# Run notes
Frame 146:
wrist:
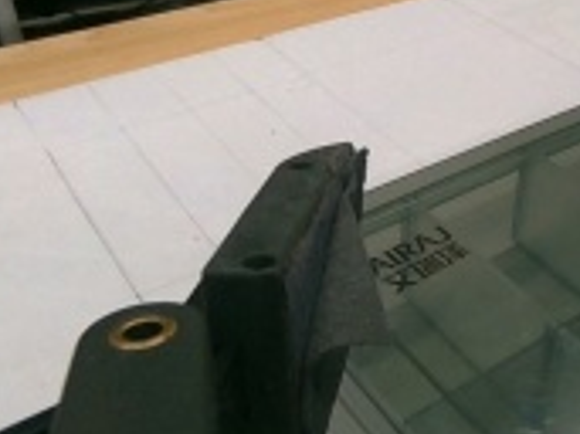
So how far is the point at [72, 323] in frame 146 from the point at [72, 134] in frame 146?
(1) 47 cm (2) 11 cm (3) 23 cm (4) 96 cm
2

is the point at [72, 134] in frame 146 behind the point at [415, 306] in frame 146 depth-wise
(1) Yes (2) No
1

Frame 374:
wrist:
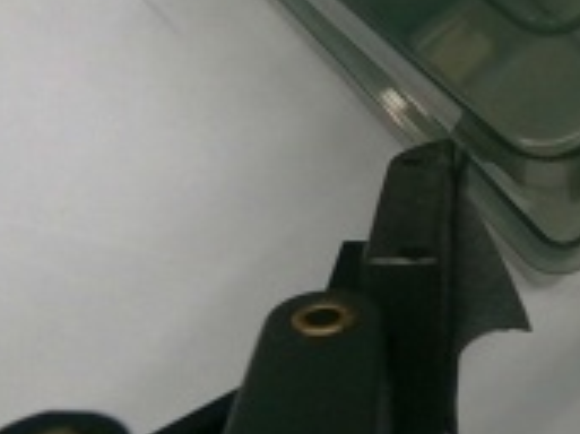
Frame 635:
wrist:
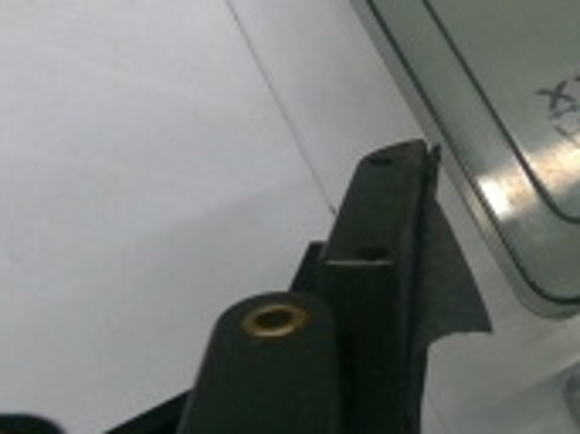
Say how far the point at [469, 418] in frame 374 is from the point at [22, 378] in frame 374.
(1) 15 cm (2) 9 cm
2

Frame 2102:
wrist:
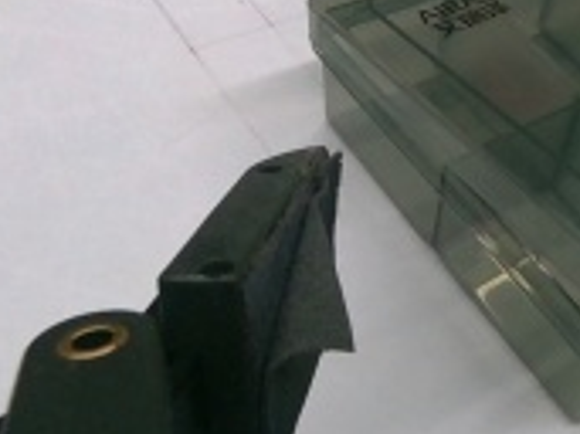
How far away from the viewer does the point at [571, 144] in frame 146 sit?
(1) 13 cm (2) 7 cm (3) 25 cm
3

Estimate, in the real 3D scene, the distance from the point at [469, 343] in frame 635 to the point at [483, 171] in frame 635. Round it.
4 cm

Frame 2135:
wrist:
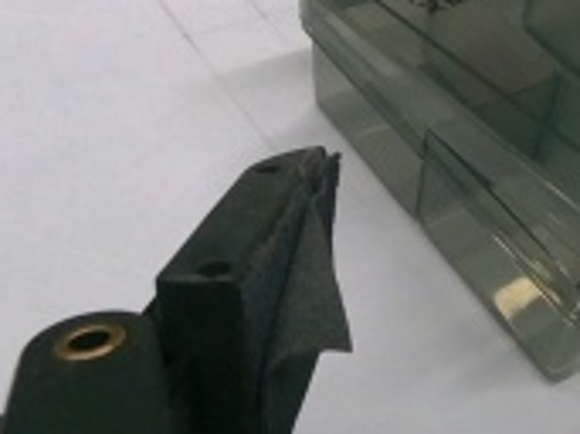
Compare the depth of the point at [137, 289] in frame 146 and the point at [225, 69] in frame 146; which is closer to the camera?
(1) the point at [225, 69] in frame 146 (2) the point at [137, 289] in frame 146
2

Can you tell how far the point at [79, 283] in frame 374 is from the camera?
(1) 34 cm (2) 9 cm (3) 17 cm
3

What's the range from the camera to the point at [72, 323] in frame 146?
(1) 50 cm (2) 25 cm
2

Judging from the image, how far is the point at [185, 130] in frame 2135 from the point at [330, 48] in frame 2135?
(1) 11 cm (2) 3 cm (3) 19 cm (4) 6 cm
4

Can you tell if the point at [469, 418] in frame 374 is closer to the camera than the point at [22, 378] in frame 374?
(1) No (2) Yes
2

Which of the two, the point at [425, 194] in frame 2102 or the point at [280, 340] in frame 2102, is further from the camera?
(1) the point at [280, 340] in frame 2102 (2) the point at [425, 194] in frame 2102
2

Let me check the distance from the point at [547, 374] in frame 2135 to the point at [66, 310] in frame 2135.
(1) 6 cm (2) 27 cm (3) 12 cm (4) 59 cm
3

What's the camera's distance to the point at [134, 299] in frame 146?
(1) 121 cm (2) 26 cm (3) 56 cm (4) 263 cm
2

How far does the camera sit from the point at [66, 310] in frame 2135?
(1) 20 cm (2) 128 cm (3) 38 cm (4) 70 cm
1

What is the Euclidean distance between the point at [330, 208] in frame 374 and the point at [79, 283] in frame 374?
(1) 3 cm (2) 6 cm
2

